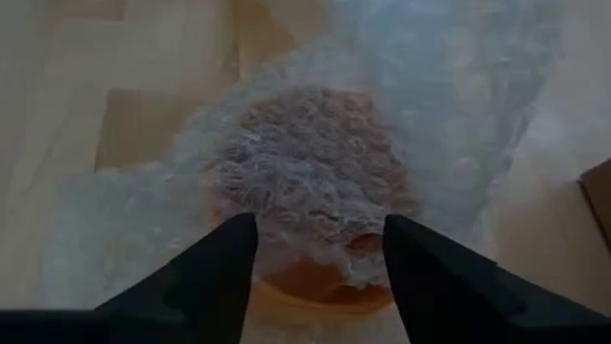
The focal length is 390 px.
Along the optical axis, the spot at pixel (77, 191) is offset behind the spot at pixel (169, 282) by 6.0 inches.
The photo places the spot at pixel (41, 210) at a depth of 8.2 inches.
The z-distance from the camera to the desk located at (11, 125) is 8.9 inches.
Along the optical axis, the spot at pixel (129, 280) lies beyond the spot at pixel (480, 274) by 5.0 inches.
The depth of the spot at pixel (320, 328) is 8.6 inches.
